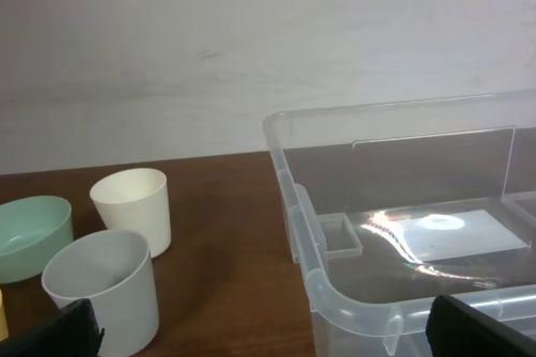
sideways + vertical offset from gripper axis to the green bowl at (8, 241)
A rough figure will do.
left by 31 centimetres, then down by 16 centimetres
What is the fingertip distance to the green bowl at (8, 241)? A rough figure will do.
approx 45 centimetres
